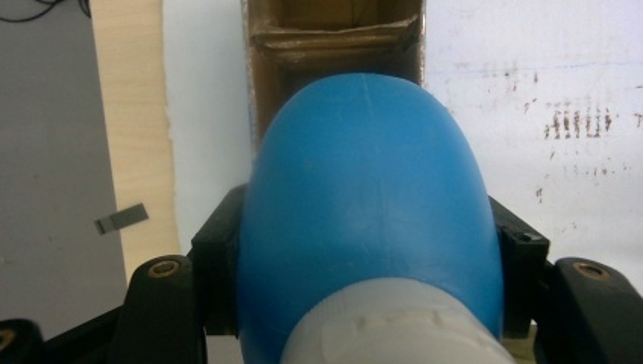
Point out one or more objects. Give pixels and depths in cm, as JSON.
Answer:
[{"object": "divider", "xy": [334, 40], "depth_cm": 21.6}]

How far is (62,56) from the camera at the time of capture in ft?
3.434

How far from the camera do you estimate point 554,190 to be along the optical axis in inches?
14.59

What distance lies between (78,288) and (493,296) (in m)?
1.450

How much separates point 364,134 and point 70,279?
144.0 centimetres

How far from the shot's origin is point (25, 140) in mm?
1082

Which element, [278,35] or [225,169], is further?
[225,169]

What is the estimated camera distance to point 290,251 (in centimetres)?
7.0

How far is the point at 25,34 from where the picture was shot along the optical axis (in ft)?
3.416

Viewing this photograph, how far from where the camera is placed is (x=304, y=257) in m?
0.068

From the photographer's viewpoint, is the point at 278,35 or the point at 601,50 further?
the point at 601,50

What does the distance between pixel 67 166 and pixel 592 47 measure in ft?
4.461

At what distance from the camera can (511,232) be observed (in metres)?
0.081

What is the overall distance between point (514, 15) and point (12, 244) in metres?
1.548

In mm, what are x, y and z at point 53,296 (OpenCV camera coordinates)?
(-952, 405, 1160)

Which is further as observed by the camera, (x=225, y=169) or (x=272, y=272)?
(x=225, y=169)

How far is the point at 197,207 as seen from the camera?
1.272 feet

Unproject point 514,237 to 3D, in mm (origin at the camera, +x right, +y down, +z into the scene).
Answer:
(47, 13, 80)
